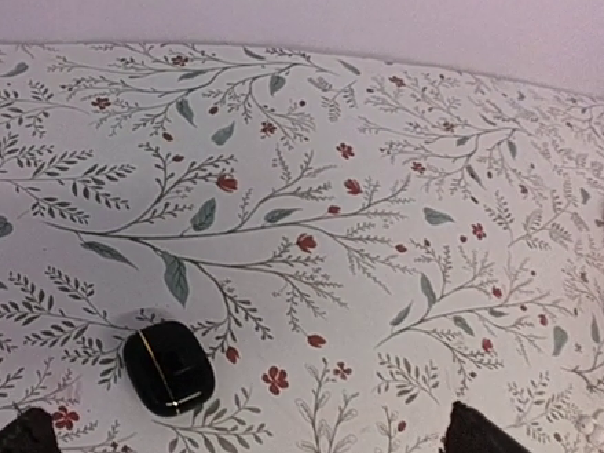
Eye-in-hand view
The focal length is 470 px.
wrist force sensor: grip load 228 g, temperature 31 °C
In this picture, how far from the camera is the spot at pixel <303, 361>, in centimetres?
29.2 cm.
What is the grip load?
228 g
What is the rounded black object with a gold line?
A small, glossy black case
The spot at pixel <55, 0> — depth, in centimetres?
34.3 cm.
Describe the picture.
A small, glossy black case with a gold line lies on a white surface patterned with leafy branches and red flowers, with dark gripper tips at the bottom edge.
